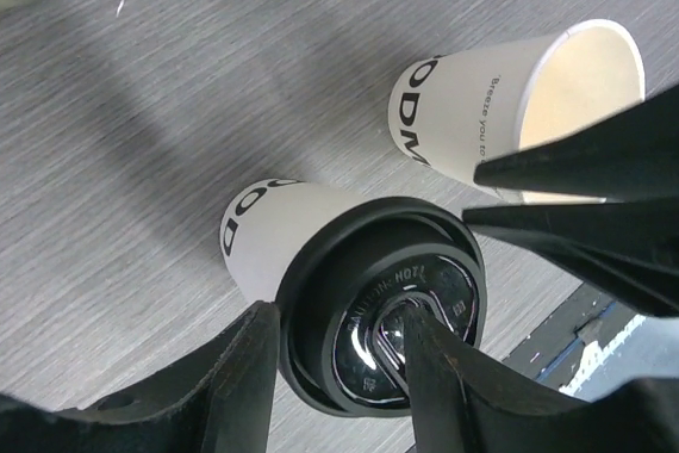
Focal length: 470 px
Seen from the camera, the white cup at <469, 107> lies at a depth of 21.0 centimetres.
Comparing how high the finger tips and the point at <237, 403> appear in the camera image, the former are higher.
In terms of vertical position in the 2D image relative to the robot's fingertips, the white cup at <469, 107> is further up.
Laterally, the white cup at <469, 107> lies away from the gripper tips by 5.8 centimetres right.
